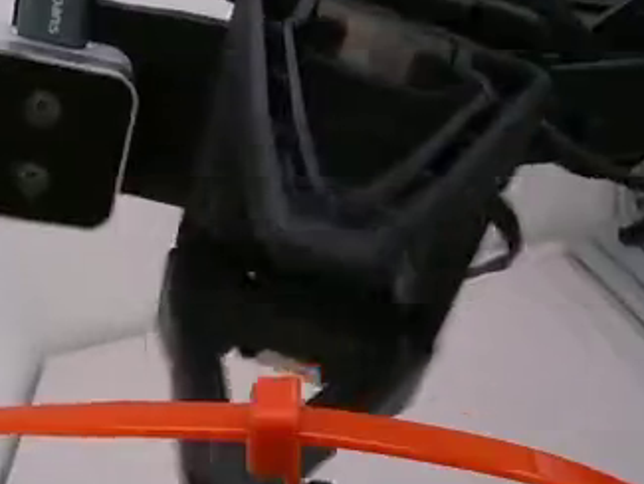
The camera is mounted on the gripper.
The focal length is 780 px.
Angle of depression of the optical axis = 25 degrees
